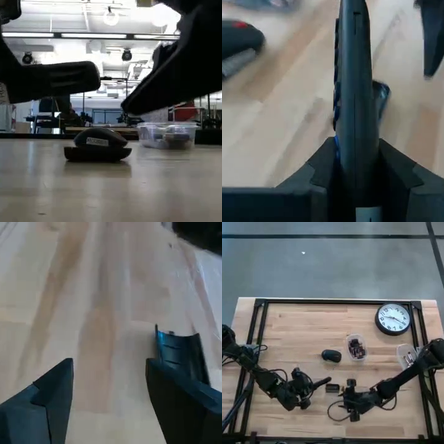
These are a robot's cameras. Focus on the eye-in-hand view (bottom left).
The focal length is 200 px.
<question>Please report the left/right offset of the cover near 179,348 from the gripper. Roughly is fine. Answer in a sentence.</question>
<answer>Laterally, the cover near 179,348 lies away from the gripper tips by 0.06 m right.</answer>
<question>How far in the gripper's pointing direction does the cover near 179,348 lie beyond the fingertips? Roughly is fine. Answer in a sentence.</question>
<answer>The remaining forward travel before the fingers are even with the cover near 179,348 is 0.06 m.</answer>
